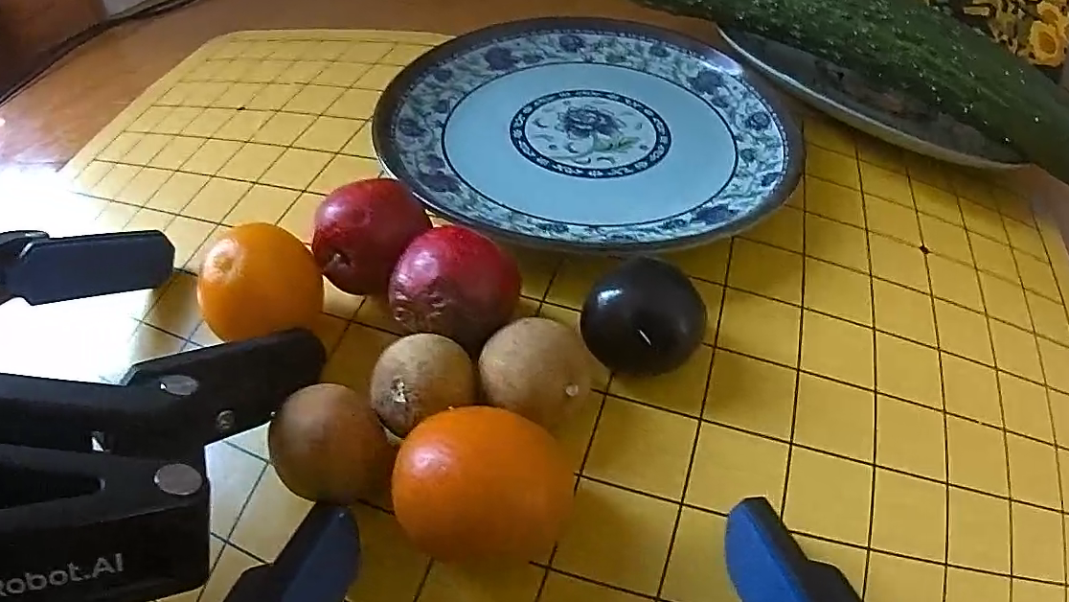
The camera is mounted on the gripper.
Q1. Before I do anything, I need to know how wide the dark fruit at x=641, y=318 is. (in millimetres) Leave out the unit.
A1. 28

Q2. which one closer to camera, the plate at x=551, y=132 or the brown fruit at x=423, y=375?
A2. brown fruit

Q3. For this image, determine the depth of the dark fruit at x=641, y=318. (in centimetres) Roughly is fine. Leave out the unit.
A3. 13

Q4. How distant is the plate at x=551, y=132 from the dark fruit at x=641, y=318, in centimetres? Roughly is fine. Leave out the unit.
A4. 10

